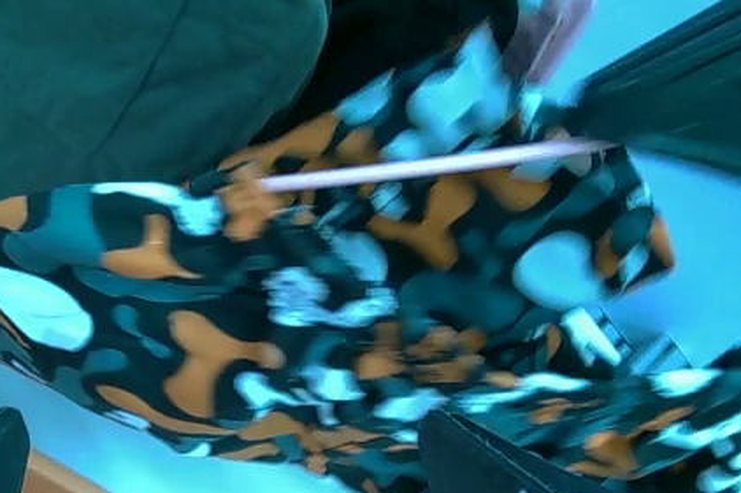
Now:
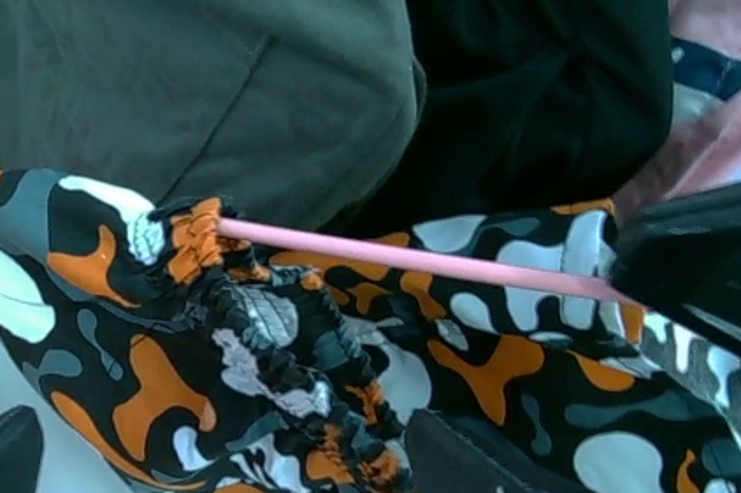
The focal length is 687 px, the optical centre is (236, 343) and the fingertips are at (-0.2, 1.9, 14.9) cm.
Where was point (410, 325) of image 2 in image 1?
[350, 209]
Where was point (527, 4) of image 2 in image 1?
out of view
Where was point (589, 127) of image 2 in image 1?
[457, 24]
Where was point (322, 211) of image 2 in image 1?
[256, 118]
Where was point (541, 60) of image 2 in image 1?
out of view
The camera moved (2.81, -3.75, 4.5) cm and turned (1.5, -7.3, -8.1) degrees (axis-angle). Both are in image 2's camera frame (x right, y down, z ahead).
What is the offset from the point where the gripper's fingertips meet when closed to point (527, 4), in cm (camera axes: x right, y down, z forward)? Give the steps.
Same point in image 1: out of view, so can't triangulate
Estimated depth ≈ 23.2 cm
Right of the camera ≈ 10.0 cm
Down from the camera ≈ -11.6 cm
From the fingertips = (right, down, depth) − fingertips = (10.0, -11.6, 23.2) − (-0.2, 1.9, 14.9) = (10.2, -13.5, 8.3) cm
Between the fingers? no
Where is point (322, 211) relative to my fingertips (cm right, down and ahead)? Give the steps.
Same point in image 1: (256, 118)
Lens distortion: small
Corrected for the turn = (256, 118) rotated by (-1.5, 7.3, 8.1) degrees = (374, 146)
Parallax in y = 146 − 211 = -65 px
Pixels from centre = 146 − 343 = -197 px
Depth = (focal length × move down − pixels from centre × move ahead) ÷ parallax = (687 × (-3.75) − (-197) × 4.5) ÷ (-65) = (-2576.25 − (-886.5)) ÷ (-65) = -1689.75 ÷ (-65) = 26.0 cm
Right of the camera = (x − centre x) × depth ÷ focal length = (322 − 236) × 26.0 ÷ 687 = 3.3 cm
Down from the camera = (y − centre y) × depth ÷ focal length = (211 − 343) × 26.0 ÷ 687 = -5.0 cm
From the fingertips = (right, down, depth) − fingertips = (3.3, -5.0, 26.0) − (-0.2, 1.9, 14.9) = (3.5, -6.9, 11.1) cm
Between the fingers? no
